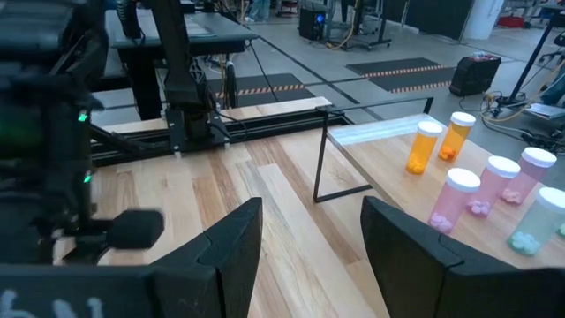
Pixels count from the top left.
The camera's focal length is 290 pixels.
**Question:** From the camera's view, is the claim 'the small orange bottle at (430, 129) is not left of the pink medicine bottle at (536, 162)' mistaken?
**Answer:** yes

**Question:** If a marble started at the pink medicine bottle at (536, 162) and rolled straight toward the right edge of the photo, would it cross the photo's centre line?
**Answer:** no

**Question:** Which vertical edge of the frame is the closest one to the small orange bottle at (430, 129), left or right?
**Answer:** right

